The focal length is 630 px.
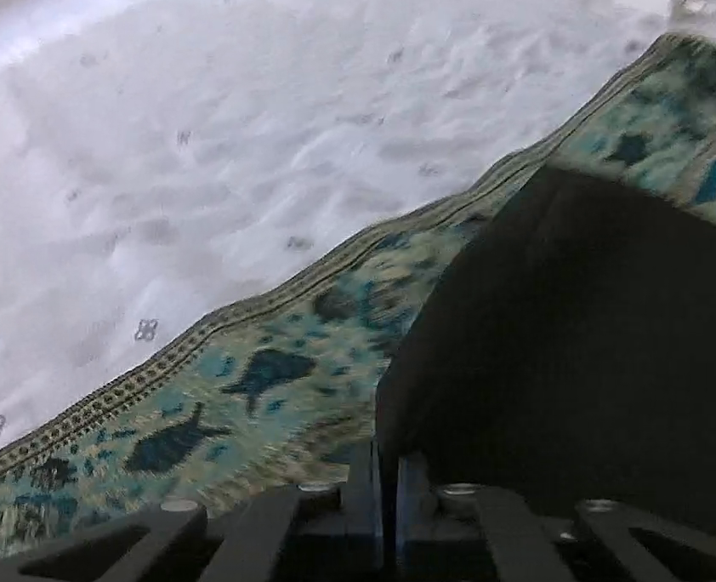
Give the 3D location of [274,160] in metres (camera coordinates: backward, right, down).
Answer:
(-0.354, -0.048, -0.074)

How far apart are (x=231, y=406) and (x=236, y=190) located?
144mm

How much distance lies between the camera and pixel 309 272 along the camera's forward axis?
279mm

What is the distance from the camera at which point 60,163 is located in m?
0.413

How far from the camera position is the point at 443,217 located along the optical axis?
288 millimetres

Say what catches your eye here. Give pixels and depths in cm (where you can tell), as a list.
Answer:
- rug (226, 407): 23.2 cm
- pants (694, 357)

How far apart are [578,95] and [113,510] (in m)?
0.320

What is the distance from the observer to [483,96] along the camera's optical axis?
36.4 cm

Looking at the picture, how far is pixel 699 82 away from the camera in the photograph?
0.323 meters

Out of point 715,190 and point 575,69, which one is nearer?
point 715,190

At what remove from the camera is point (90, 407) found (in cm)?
24.4

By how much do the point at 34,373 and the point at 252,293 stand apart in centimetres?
11.0

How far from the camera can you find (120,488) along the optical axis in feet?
0.698

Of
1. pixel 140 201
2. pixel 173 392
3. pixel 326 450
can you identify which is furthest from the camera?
pixel 140 201

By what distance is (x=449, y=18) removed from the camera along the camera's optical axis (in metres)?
0.461

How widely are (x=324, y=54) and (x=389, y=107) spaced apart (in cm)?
10.9

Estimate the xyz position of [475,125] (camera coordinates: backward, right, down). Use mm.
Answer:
(-342, 65, -92)

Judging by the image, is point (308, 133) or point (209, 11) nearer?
point (308, 133)
